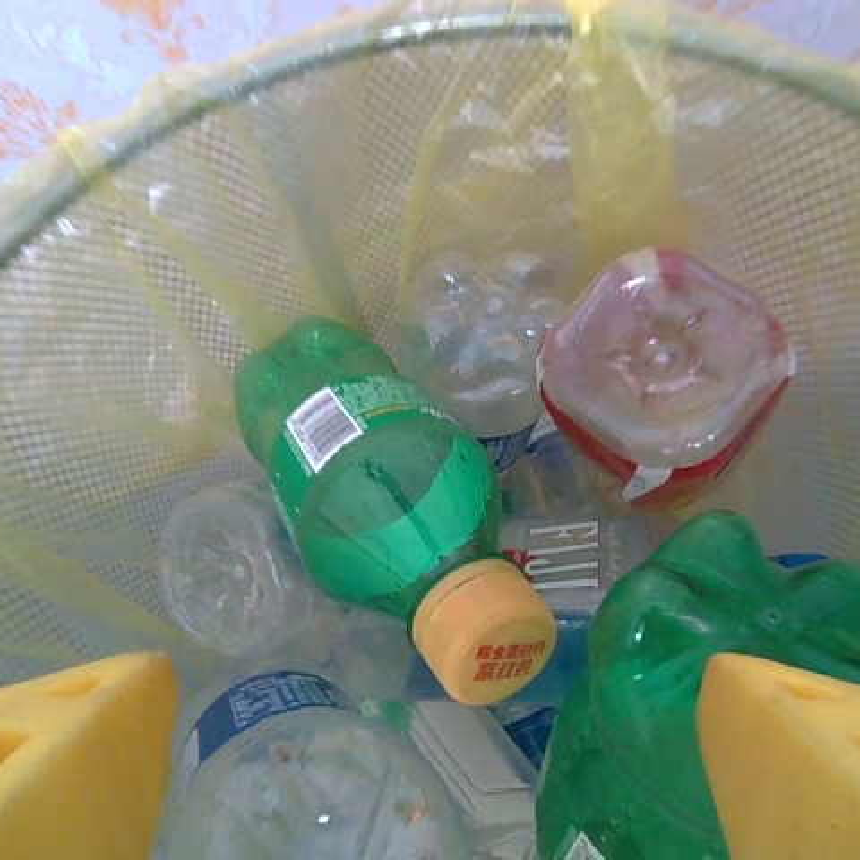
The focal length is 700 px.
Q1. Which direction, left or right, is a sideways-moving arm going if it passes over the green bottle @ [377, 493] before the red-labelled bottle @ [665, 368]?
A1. right

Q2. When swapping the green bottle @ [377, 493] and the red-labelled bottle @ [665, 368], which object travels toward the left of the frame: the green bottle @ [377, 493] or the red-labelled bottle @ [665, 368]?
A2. the red-labelled bottle

